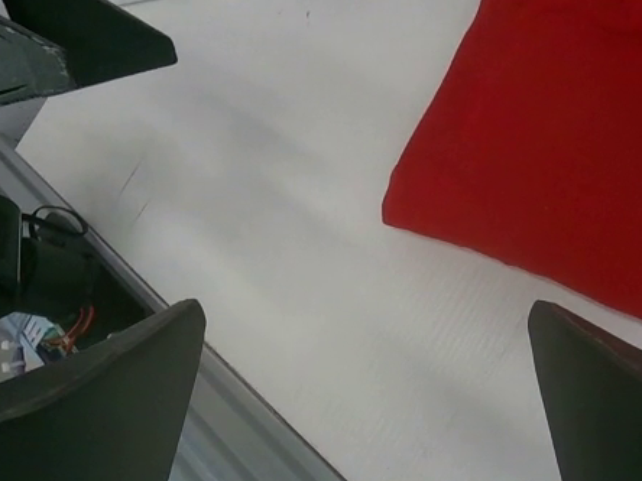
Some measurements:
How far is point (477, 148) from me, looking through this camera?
13.2 inches.

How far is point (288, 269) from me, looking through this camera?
16.9 inches.

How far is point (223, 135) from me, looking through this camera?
20.1 inches.

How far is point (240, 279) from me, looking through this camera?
17.7 inches.

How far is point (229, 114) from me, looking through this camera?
20.2 inches.

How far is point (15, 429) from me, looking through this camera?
2.9 inches.

